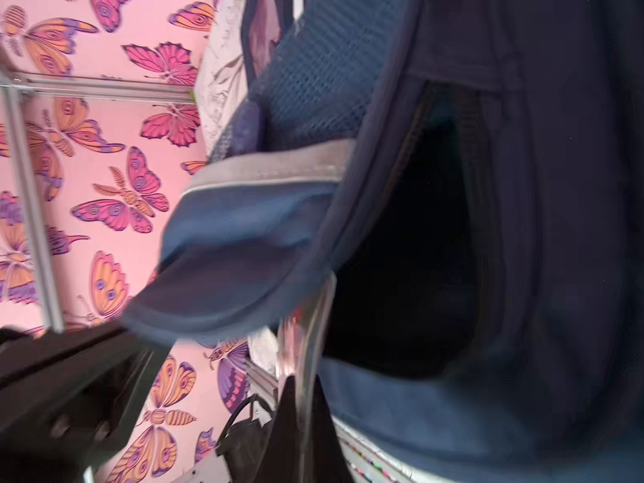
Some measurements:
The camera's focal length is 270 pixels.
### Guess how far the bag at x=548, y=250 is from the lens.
about 7.3 centimetres

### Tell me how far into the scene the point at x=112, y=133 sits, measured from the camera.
about 64.4 centimetres

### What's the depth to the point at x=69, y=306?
about 56.6 centimetres

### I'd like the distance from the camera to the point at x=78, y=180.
about 59.5 centimetres

